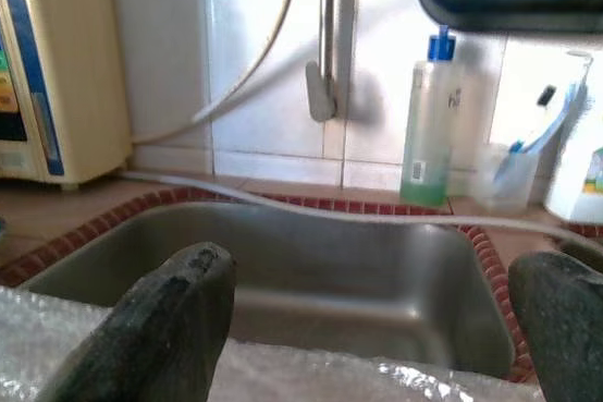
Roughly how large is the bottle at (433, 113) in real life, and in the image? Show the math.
True size ≈ 21.1 cm
Endpoints: (422, 205), (444, 27)
Size in the image = √((444 - 422)² + (205 - 27)²) = 179 px
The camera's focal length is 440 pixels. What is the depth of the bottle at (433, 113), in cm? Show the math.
Depth = focal length × true size / size in the image = 440 × 21.1 / 179 = 51.9 cm
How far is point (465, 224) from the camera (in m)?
0.515
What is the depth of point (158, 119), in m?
0.624
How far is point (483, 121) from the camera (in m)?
0.576
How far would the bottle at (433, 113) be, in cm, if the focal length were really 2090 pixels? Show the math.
Depth = focal length × true size / size in the image = 2090 × 21.1 / 179 = 246.4 cm
